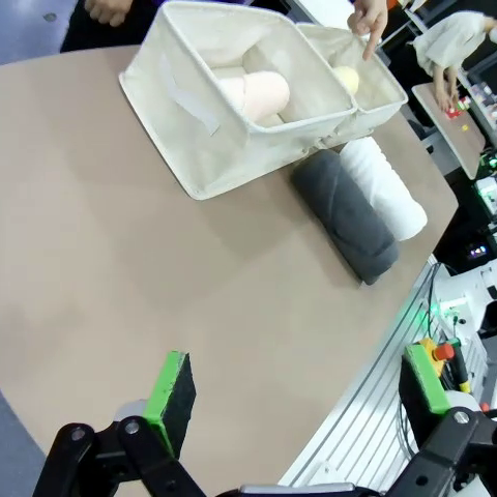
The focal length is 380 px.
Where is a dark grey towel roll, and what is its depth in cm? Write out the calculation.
Pixel: (361, 237)
Edges: (308, 158), (385, 270)
Span in the image = sqrt((385 - 308)**2 + (270 - 158)**2) = 136 px
Actual span ~ 20.7 cm
Depth = focal length * actual span / span in the image = 380 * 20.7 / 136 = 57.8 cm
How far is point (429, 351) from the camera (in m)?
0.833
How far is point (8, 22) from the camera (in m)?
1.064
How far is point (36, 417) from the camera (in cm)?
24.3
